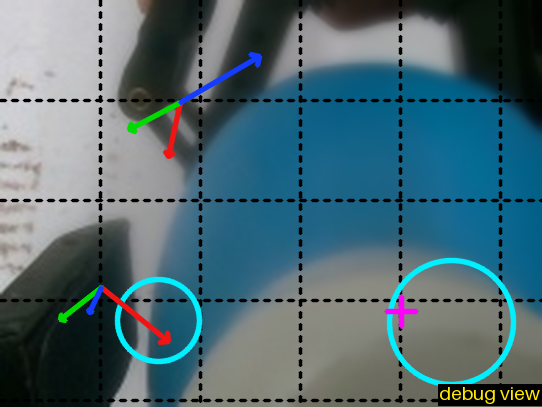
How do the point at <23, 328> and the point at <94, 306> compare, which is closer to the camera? the point at <23, 328>
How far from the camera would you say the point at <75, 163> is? 32.6 centimetres
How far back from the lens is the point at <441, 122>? 7.3 centimetres
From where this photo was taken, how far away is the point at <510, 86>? 10.3 centimetres
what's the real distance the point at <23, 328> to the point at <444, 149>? 6.3 centimetres
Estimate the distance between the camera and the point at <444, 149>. 7.3 centimetres
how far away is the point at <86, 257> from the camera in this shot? 10.9 centimetres
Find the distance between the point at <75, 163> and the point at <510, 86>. 26.8 centimetres
